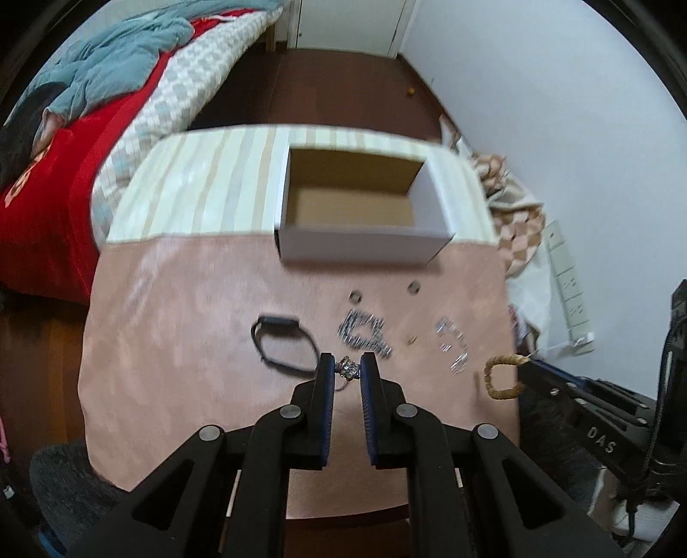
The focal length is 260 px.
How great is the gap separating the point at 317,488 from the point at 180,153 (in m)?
0.500

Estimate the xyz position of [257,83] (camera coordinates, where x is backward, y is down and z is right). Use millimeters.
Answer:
(-1130, -1230, -521)

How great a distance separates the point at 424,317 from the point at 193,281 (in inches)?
10.57

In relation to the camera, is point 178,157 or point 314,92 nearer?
point 178,157

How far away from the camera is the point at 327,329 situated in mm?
272

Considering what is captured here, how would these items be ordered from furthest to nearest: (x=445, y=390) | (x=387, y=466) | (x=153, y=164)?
(x=153, y=164) → (x=445, y=390) → (x=387, y=466)

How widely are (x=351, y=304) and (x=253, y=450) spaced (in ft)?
0.768

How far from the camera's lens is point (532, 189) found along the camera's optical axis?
0.735 m

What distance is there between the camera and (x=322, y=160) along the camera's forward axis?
0.293m

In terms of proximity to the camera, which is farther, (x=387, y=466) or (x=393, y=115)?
(x=393, y=115)

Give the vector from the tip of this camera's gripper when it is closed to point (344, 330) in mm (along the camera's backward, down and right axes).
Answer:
(-143, 6, -1)

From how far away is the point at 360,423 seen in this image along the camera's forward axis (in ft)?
0.797

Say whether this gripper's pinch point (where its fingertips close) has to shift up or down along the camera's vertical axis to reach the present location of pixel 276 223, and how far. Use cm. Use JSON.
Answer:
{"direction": "up", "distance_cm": 9.6}

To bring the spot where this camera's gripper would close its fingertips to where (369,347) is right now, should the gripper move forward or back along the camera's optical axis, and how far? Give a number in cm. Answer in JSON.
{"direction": "forward", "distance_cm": 14.2}

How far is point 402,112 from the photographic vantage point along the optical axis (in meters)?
1.211

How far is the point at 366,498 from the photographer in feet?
0.697

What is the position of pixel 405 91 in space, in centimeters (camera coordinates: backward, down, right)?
(-133.3, -131.5, 39.2)

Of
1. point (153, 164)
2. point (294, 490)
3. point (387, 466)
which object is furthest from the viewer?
point (153, 164)

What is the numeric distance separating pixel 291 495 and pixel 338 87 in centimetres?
174.1

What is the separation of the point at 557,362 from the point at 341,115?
4.622 feet

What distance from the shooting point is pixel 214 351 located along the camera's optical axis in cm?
24.1

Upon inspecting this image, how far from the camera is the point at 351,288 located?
0.958 feet

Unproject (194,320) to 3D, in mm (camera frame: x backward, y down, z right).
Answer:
(-247, 31, -161)

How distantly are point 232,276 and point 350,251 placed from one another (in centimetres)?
13.3

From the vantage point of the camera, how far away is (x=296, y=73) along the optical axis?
4.036 ft

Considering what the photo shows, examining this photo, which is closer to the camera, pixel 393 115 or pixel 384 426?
pixel 384 426

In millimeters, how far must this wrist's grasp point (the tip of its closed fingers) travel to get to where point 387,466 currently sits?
71
